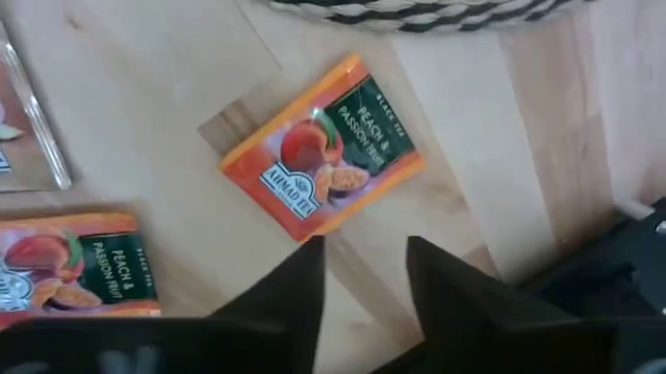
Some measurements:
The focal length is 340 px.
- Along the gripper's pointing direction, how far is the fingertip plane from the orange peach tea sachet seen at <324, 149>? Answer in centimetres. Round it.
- 6 centimetres
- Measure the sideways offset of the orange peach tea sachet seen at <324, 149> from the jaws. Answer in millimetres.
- 16 millimetres left
